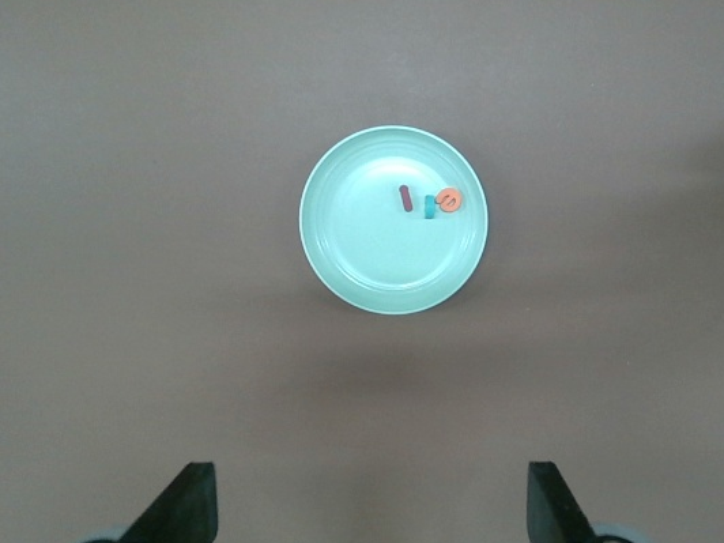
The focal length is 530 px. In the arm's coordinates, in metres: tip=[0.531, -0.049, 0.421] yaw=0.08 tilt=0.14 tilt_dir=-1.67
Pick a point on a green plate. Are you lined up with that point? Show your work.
Green plate: pixel (392, 260)
Going straight down, the gripper lands at: (407, 245)
Gap right in the image: about -0.016 m
Gap up in the image: about -0.017 m
Image right, in the arm's axes = (cos(yaw), sin(yaw)) = (cos(0.08), sin(0.08)) = (0.997, 0.080)
Image up, in the arm's axes = (-sin(yaw), cos(yaw)) = (-0.080, 0.997)
Move = gap right * image right + gap up * image up = -0.016 * (0.997, 0.080) + (-0.017) * (-0.080, 0.997) = (-0.015, -0.018) m
Goal = tip + move = (0.531, -0.049) + (-0.015, -0.018) = (0.516, -0.067) m
Length of the move = sqrt((-0.015)^2 + (-0.018)^2) = 0.023 m
Lined up (within 0.02 m)? 0.023 >= 0.02, so no
